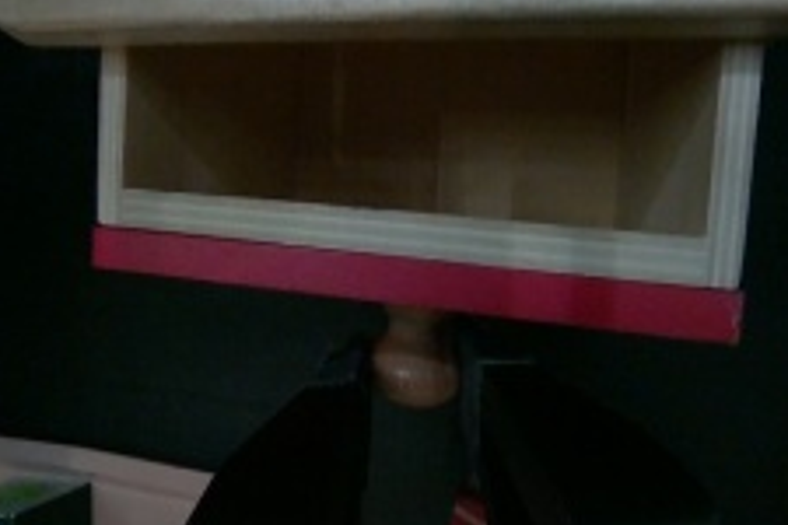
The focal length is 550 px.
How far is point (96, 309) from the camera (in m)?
0.210
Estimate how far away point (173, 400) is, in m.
0.205
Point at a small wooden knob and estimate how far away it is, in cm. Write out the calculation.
Position in the image: (408, 369)
Edges: (372, 358), (453, 358)
Apparent size = 453 - 372 = 81 px
Physical size ≈ 1.9 cm
Depth = focal length * physical size / apparent size = 550 * 1.9 / 81 = 12.9 cm
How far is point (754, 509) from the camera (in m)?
0.175
